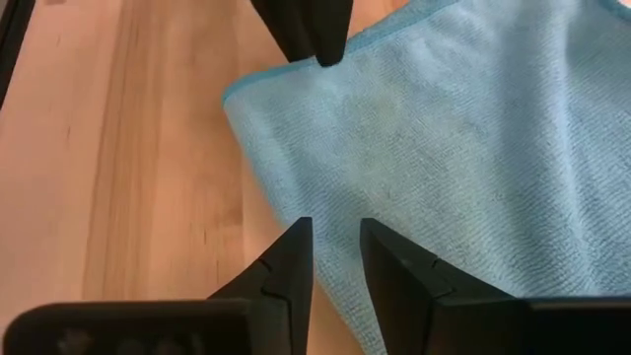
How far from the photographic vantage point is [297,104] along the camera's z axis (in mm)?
156

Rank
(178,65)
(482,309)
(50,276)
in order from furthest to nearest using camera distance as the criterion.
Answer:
(178,65) > (50,276) > (482,309)

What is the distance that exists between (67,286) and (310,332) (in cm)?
10.8

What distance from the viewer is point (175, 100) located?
0.572 ft

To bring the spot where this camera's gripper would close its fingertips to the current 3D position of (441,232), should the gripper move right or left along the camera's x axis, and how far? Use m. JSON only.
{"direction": "right", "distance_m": 0.041}

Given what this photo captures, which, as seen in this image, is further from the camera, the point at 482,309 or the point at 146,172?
the point at 146,172

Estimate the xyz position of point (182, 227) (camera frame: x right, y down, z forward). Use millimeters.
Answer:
(-60, 23, 146)

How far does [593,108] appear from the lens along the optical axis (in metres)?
0.147

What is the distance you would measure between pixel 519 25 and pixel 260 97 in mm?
142

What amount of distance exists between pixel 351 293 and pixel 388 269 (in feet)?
0.158

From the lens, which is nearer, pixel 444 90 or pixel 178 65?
pixel 444 90

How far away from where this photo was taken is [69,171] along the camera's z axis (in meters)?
0.162

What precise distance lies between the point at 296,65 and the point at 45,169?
13.9 centimetres

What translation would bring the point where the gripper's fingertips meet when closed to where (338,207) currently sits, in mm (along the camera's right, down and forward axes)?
(0, -5, 27)

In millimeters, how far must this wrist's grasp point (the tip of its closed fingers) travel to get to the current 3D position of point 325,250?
24

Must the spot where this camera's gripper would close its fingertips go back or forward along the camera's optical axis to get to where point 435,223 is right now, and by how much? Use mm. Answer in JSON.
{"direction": "forward", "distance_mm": 21}

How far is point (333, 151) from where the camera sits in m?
0.146

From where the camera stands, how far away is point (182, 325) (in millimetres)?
36

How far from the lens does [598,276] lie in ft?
0.381

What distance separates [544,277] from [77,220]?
20.0 cm

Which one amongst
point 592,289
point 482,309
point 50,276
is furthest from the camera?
point 50,276

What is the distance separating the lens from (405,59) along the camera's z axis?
16.5cm

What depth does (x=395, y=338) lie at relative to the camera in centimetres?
7.6

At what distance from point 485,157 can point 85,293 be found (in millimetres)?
185

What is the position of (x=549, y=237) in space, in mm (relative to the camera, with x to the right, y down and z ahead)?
(91, 23, 122)

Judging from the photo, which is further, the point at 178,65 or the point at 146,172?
the point at 178,65

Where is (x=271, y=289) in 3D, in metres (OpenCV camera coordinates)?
(-0.008, 0.022, 0.061)
